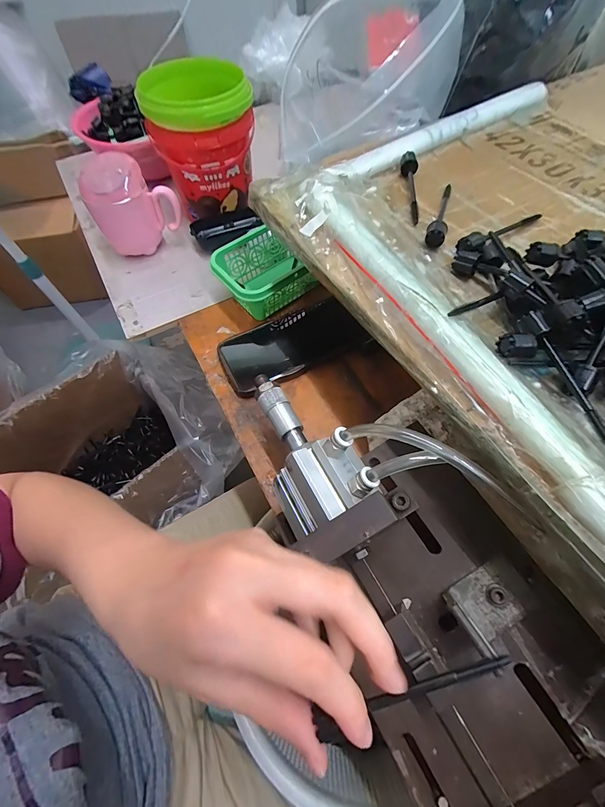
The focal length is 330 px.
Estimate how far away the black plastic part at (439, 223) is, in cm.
26.9
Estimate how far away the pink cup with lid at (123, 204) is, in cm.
44.0
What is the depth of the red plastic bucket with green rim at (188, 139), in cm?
44.9
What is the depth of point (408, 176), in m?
0.279
